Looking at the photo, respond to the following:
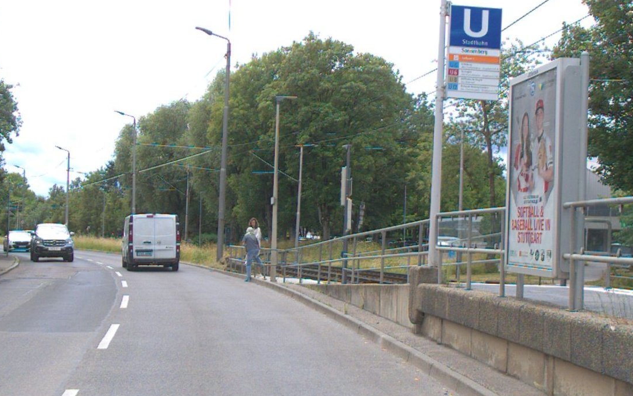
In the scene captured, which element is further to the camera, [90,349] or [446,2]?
[446,2]

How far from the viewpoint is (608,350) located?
691 cm

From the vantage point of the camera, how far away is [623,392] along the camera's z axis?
271 inches

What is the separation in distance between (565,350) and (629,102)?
109 ft

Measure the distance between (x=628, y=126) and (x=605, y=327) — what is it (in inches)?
1284

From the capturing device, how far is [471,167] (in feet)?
164

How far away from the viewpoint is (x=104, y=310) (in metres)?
17.1

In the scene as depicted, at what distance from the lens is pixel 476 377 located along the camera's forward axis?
9.15 metres

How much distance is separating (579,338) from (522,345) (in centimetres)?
143

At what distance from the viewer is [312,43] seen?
232 ft

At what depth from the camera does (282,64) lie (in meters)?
69.3

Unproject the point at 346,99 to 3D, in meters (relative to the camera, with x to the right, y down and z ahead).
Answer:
(2.32, -7.40, 74.34)

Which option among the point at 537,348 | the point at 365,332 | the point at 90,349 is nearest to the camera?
the point at 537,348

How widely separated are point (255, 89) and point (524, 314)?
70334 millimetres

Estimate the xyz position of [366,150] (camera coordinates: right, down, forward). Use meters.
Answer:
(3.67, -3.32, 69.93)

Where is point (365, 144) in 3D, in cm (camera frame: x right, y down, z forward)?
(346, -365, 6760)

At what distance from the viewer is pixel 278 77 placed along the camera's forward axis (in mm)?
71096

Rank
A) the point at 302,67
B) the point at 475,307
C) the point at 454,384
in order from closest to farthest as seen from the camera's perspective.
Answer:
1. the point at 454,384
2. the point at 475,307
3. the point at 302,67

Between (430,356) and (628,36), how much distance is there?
3054cm

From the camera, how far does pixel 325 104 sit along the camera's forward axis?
70.4 metres

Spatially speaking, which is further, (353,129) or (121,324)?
(353,129)

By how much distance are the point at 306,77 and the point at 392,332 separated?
56.3 metres

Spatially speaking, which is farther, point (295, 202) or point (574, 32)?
point (295, 202)
